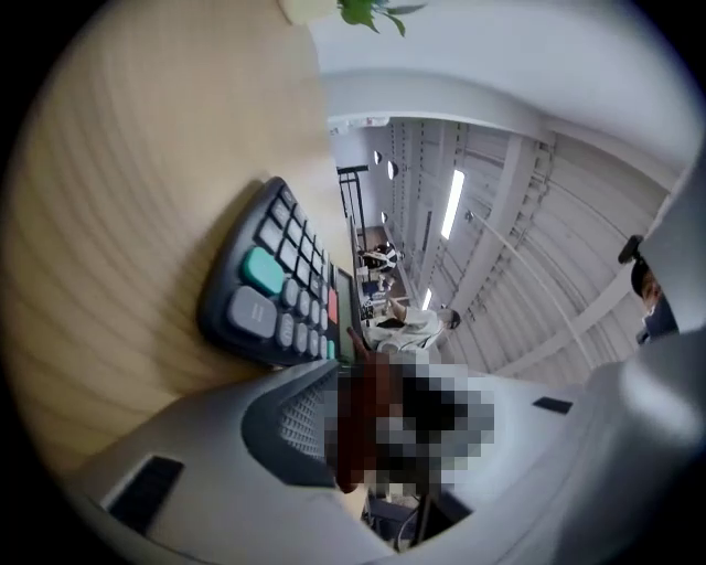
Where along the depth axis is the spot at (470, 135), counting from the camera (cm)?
215.7 centimeters or so.
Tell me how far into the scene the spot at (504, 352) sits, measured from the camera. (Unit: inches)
It's about 83.6 inches away.
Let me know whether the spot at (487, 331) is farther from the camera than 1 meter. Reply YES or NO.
YES
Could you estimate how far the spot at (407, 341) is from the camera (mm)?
1299 millimeters or so.
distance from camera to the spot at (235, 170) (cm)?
Looks like 7.5 centimeters.
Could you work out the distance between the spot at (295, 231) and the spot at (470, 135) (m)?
Best guess: 3.771 meters.
